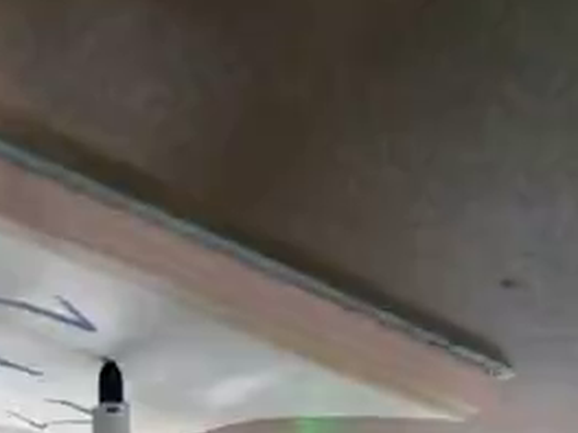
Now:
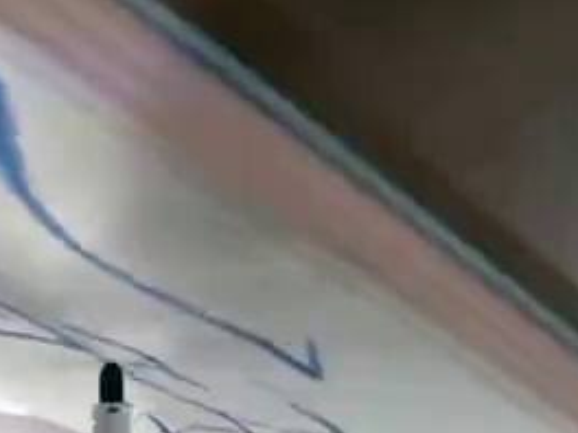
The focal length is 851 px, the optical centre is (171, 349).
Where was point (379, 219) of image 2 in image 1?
[32, 187]
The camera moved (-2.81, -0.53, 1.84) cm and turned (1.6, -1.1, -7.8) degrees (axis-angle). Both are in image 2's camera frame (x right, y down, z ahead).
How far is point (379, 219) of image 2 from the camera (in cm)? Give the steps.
In image 1: (32, 187)
Lens distortion: small
Corrected for the turn = (32, 187) rotated by (-1.6, 1.1, 7.8) degrees = (71, 196)
Disparity in x = 71 − 379 = -308 px
Pixels from centre = 71 − 171 = -100 px
Depth = (focal length × move right − pixels from centre × move ahead) / disparity = (851 × (-2.81) − (-100) × 1.84) / (-308) = (-2391.31 − (-184)) / (-308) = -2207.31 / (-308) = 7.2 cm
